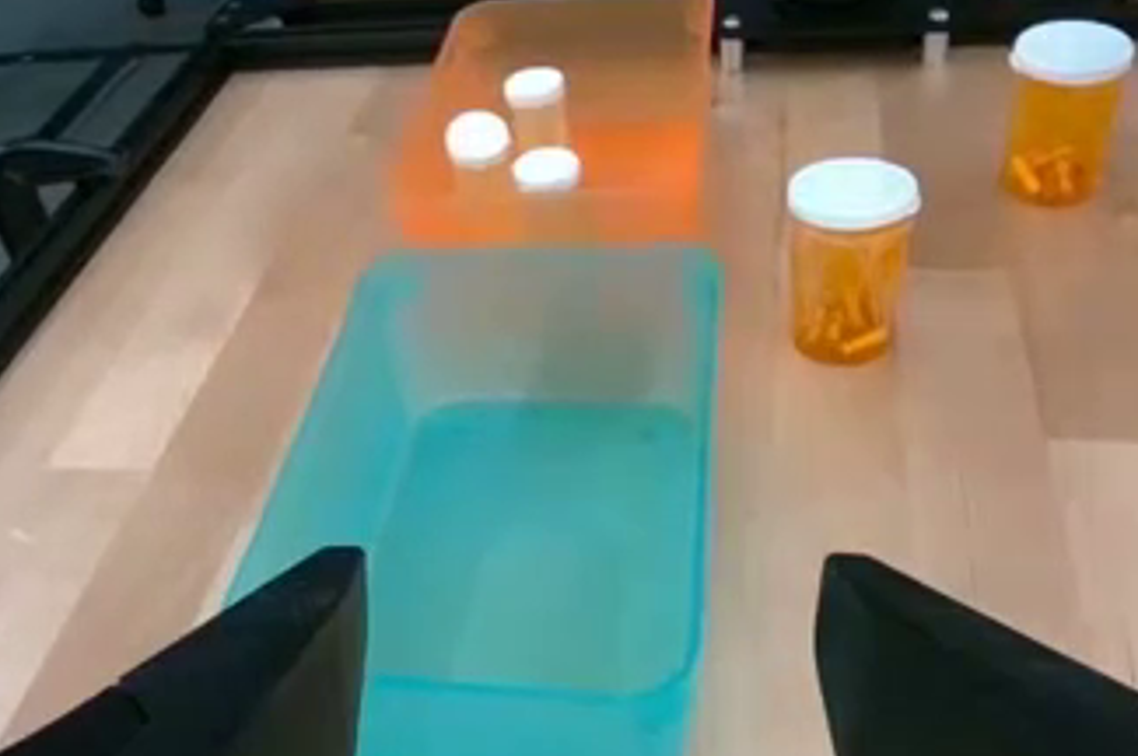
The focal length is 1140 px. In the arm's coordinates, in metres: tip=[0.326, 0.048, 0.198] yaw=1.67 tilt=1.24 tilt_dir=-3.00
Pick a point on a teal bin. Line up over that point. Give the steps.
Teal bin: pixel (523, 561)
Going straight down, the gripper lands: below the image
Offset right in the image ≈ -0.026 m
Offset up in the image ≈ 0.196 m
Image right, in the arm's axes = (cos(yaw), sin(yaw)) = (cos(1.67), sin(1.67)) = (-0.099, 0.995)
Image up, in the arm's axes = (-sin(yaw), cos(yaw)) = (-0.995, -0.099)
Move = offset right × image right + offset up × image up = -0.026 × (-0.099, 0.995) + 0.196 × (-0.995, -0.099) = (-0.192, -0.045) m
Target = tip + move = (0.326, 0.048) + (-0.192, -0.045) = (0.134, 0.003) m
Distance to move = √((-0.192)² + (-0.045)²) = 0.197 m
Already lined up (within 0.02 m)? 0.197 ≥ 0.02, so no
